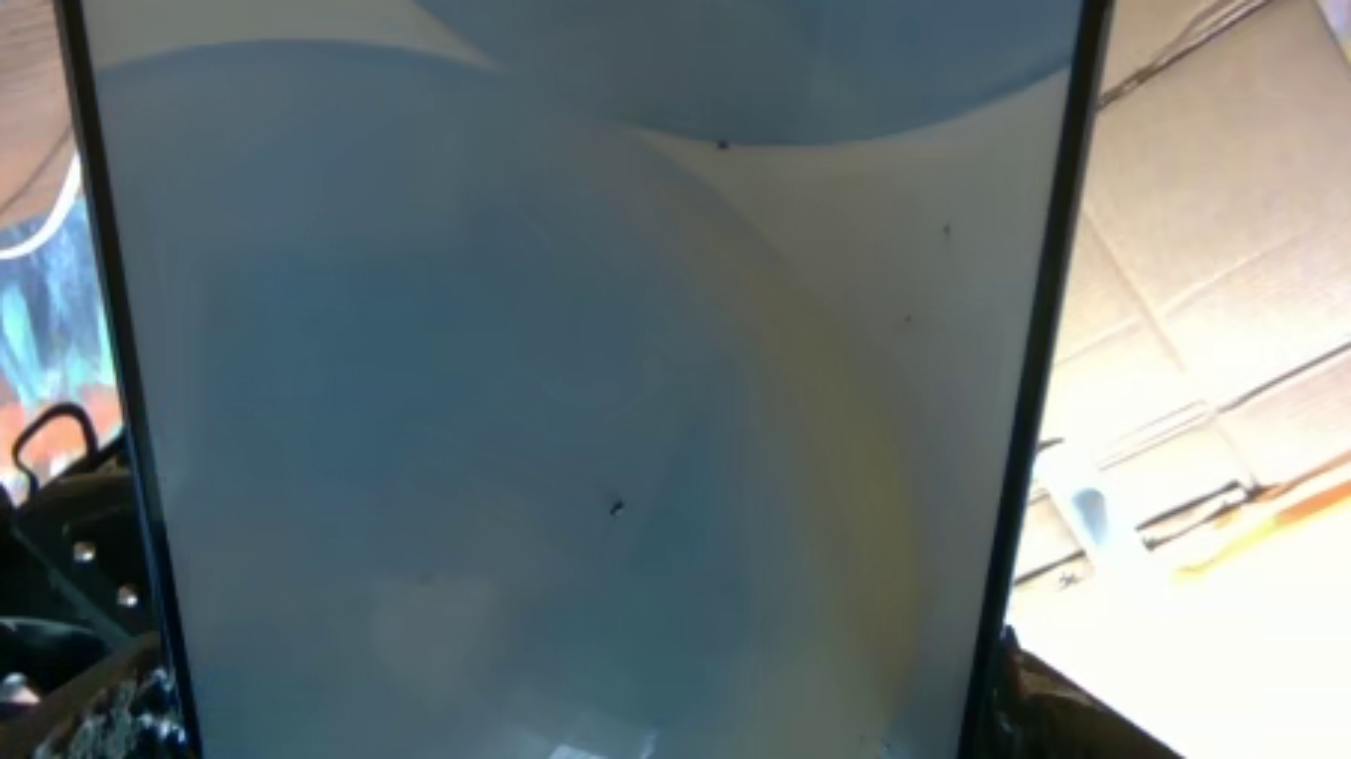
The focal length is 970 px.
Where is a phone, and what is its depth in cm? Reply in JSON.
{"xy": [584, 99], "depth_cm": 7.0}
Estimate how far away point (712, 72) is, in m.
0.069
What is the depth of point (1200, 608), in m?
0.945
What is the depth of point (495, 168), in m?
0.071
